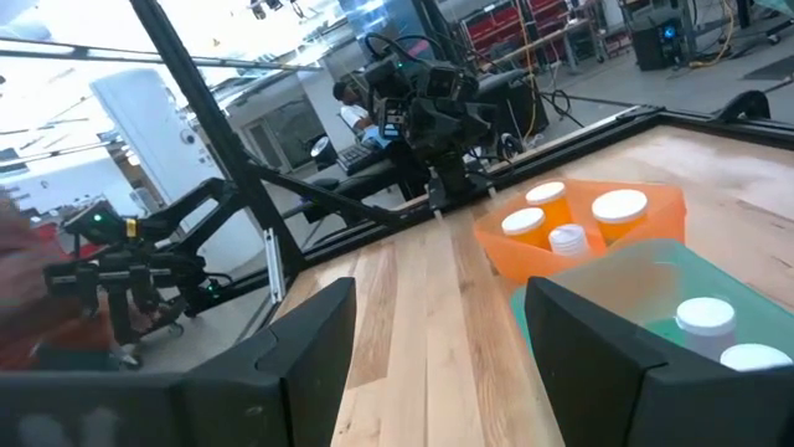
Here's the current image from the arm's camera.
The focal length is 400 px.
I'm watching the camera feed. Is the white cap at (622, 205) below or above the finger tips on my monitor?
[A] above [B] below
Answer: [A]
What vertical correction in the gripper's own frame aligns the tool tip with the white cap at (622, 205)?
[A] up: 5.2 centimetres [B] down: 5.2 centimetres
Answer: [B]
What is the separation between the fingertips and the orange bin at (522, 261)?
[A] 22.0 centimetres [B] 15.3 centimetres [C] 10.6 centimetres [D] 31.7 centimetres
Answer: [D]
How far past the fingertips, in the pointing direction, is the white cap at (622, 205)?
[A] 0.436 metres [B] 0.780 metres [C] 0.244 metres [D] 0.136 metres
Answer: [C]
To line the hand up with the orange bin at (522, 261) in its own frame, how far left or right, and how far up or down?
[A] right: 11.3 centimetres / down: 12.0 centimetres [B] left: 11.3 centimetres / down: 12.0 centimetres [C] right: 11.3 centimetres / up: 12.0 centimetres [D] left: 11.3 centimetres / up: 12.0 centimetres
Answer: [A]
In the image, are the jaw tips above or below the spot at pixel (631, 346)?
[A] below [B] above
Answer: [B]
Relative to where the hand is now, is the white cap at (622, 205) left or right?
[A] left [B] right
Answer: [B]
